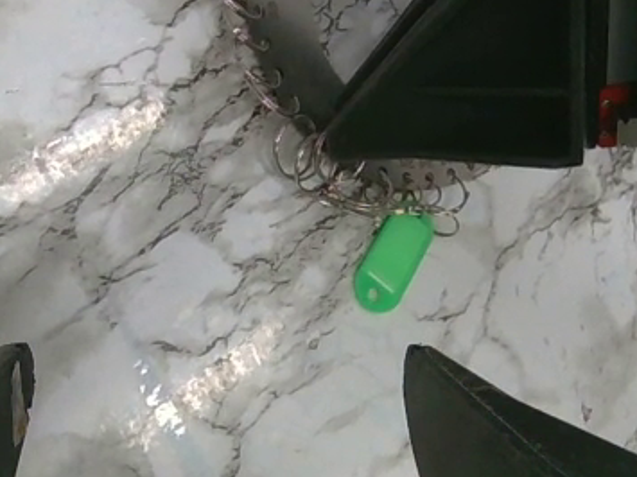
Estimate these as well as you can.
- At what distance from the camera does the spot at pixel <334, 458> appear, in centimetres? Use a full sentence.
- The camera sees the spot at pixel <334, 458> at a depth of 26.2 cm.
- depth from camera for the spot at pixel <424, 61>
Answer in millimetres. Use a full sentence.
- The z-distance from the camera to the spot at pixel <424, 61> is 214 mm.
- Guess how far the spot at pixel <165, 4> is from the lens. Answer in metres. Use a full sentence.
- Measured from the camera, the spot at pixel <165, 4> is 0.240 m away.
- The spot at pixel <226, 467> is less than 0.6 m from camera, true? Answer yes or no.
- Yes.
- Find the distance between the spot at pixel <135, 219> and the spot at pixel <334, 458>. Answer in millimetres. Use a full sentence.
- Going straight from the spot at pixel <135, 219> to the spot at pixel <334, 458> covers 116 mm.
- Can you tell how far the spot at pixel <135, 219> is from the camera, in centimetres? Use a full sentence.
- The depth of the spot at pixel <135, 219> is 22.8 cm.
